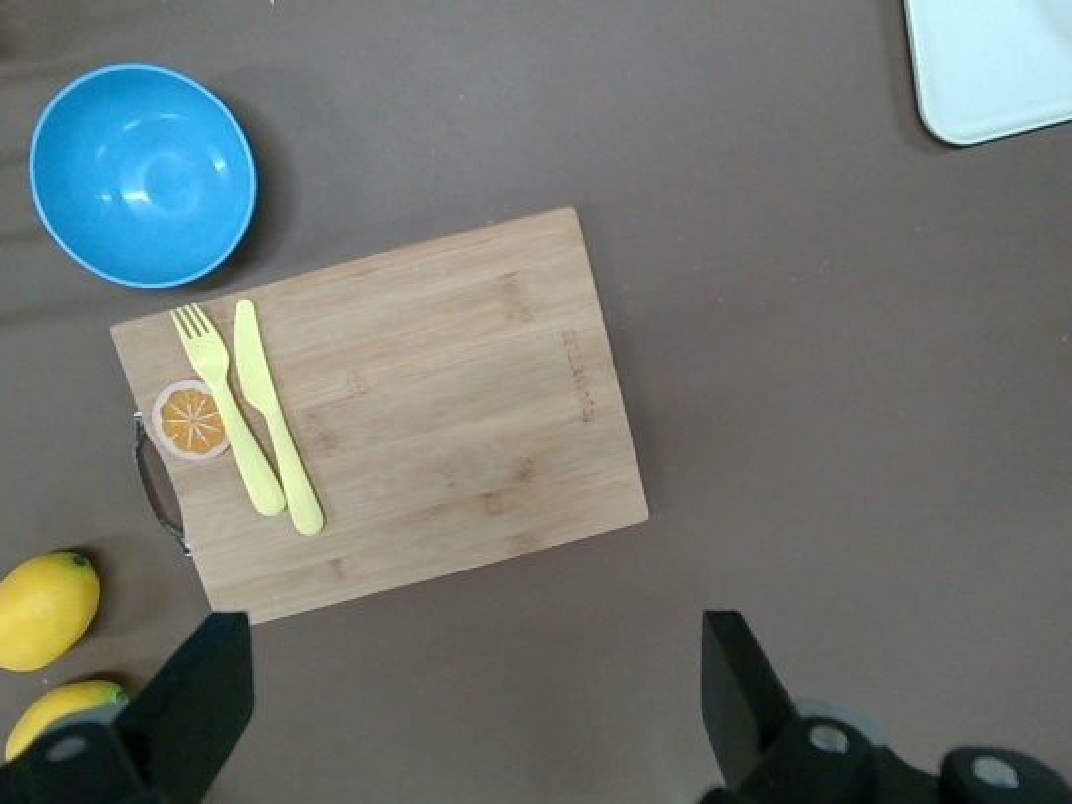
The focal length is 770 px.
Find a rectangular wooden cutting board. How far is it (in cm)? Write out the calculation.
Pixel: (444, 369)
Endpoints: (171, 476), (612, 363)
Apparent size = √((612 - 171)² + (476 - 363)²) = 455 px
Real size ≈ 32.3 cm
Depth = focal length · real size / apparent size = 770 · 32.3 / 455 = 54.7 cm
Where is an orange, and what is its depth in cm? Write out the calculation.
Pixel: (190, 430)
Endpoints: (174, 385), (199, 460)
Apparent size = √((199 - 174)² + (460 - 385)²) = 79 px
Real size ≈ 5.5 cm
Depth = focal length · real size / apparent size = 770 · 5.5 / 79 = 53.6 cm
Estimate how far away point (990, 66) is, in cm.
53.8
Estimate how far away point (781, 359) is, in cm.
56.8
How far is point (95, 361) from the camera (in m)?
0.537
